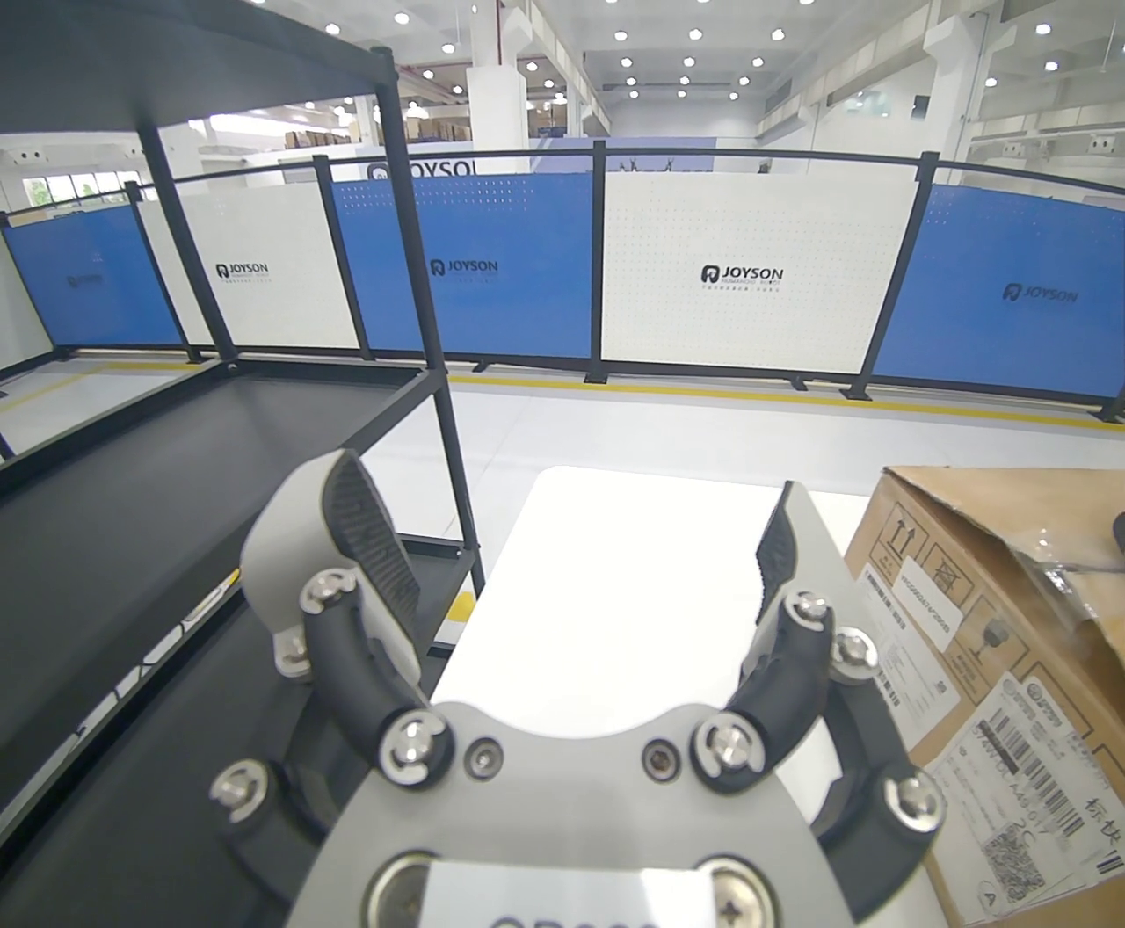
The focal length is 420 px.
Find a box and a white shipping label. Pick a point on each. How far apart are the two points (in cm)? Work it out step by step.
Box: at (990, 581), depth: about 19.1 cm
White shipping label: at (919, 694), depth: about 23.2 cm
Difference in the image plane: about 7.8 cm
Depth difference = 23.2 - 19.1 = 4.1 cm
Distance = sqrt(difference in the image plane^2 + depth difference^2) = sqrt(7.8^2 + 4.1^2) = 8.8 cm
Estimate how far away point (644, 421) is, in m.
2.136
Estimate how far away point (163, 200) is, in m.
0.515
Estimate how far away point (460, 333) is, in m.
2.555
